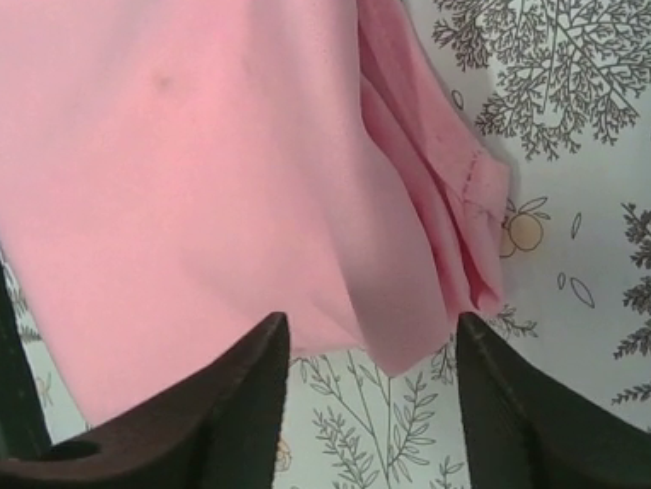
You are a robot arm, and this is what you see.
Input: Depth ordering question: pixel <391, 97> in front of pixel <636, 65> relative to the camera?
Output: No.
